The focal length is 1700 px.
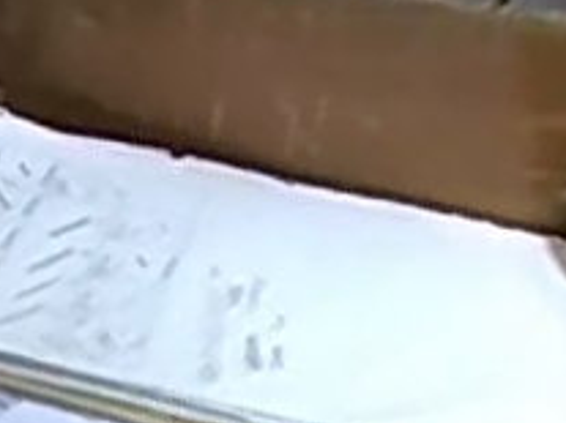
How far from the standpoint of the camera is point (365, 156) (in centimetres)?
81.5

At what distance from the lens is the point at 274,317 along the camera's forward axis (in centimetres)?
69.7

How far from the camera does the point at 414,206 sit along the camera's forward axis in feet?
2.690

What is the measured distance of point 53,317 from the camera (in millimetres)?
668

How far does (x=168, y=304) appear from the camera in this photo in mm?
690

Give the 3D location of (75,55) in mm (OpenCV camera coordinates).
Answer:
(-101, -77, 829)

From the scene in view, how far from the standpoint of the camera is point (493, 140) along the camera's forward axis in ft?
2.617

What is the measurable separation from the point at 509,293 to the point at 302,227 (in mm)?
95

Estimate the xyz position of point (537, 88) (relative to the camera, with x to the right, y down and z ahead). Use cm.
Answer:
(11.2, -5.5, 78.1)

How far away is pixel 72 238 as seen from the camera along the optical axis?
2.386 ft

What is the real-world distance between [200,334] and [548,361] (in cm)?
14.2

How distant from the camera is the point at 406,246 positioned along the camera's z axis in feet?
2.555

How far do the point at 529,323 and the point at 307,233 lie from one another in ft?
0.346

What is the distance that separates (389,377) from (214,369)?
0.232 ft

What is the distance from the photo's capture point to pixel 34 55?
2.747 feet

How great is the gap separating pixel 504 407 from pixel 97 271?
17.2 centimetres

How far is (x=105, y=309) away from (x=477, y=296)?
0.543ft

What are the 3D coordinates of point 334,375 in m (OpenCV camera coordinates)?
(0.020, 0.063, 0.671)
